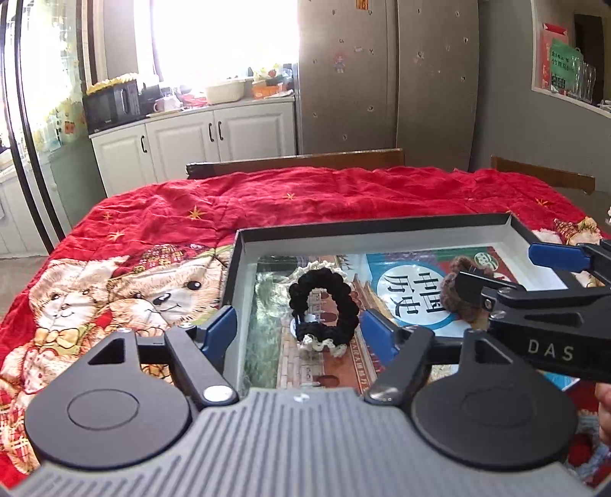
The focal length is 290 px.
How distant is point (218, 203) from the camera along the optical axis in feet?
1.26

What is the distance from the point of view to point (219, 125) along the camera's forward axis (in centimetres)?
147.7

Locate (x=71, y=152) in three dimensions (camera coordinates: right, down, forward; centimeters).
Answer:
(-155.8, -61.0, 137.3)

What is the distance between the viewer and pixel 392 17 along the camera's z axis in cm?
89.9

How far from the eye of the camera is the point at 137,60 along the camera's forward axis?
4.769 ft

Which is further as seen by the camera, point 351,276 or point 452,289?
point 351,276

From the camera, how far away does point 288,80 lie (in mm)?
1496

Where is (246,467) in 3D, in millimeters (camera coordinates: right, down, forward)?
(-10, 40, 38)

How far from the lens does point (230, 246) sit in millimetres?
313

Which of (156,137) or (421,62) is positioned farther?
(156,137)

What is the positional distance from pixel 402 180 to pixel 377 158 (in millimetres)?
137

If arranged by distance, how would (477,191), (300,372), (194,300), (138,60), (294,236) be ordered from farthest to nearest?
(138,60)
(477,191)
(294,236)
(194,300)
(300,372)

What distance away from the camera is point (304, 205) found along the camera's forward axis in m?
0.37

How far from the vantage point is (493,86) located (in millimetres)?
1024

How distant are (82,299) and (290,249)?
237 millimetres

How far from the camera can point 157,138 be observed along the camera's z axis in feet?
4.83

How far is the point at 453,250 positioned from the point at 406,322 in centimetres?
11.9

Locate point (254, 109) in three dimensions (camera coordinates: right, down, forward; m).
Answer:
(-0.269, -0.740, 1.451)

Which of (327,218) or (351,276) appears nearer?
(351,276)

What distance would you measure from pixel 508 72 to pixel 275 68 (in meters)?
1.31

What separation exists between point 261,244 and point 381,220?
12.0cm

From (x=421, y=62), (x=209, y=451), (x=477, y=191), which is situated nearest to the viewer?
(x=209, y=451)

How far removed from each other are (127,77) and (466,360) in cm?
196.1
